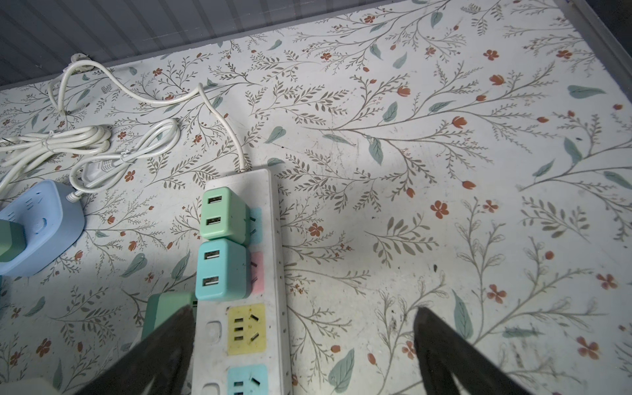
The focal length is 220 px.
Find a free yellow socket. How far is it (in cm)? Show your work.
Location: (246, 328)
Opposite edges: (228, 329), (266, 328)
Size in pixels = √((266 − 228)² + (329 − 328)²) = 38 px
Real size ≈ 3.3 cm
Distance = focal length × real size / size in pixels = 220 × 3.3 / 38 = 19.1 cm
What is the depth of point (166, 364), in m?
0.077
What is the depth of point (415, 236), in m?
0.220
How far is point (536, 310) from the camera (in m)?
0.183
